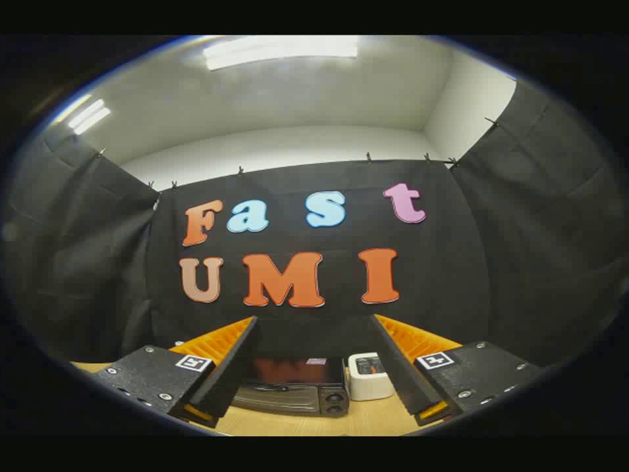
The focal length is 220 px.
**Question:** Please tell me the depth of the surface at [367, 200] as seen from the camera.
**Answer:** 89.6 cm

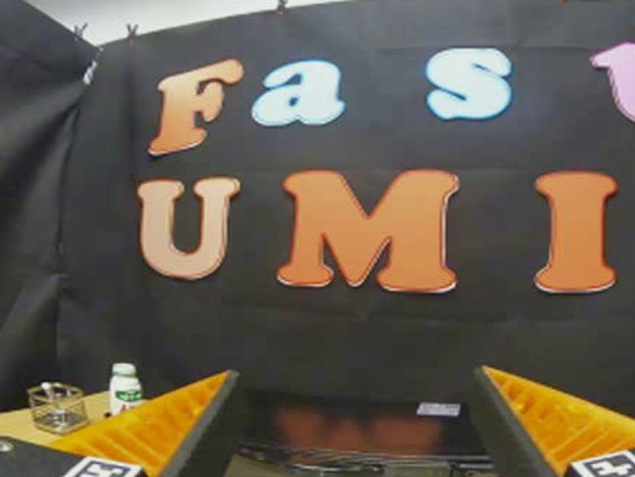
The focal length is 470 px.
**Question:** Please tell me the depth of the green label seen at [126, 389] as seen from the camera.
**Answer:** 55.1 cm

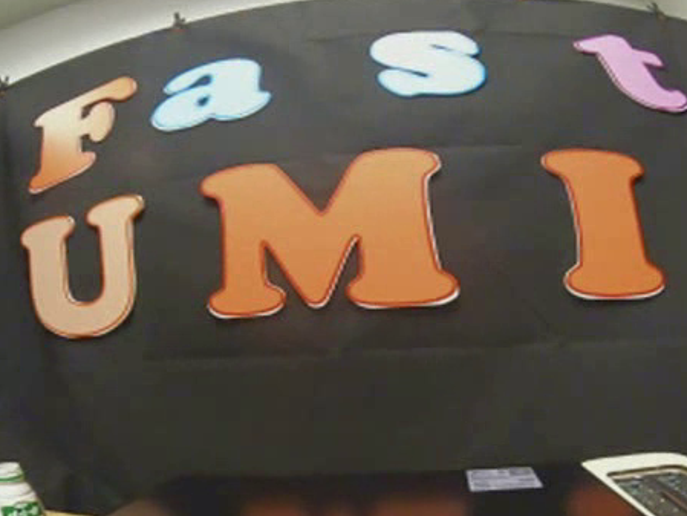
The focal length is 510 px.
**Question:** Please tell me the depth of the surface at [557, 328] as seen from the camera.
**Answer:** 54.0 cm

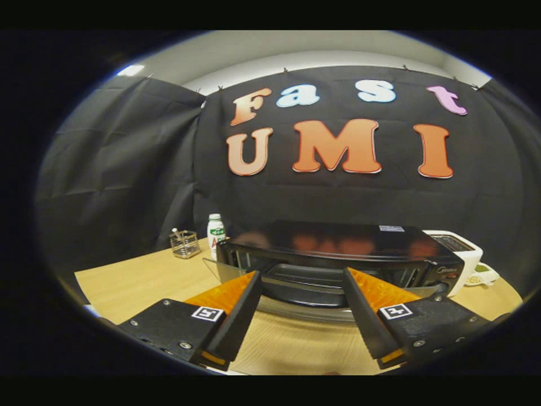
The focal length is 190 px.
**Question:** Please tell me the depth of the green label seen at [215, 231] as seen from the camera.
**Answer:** 45.6 cm

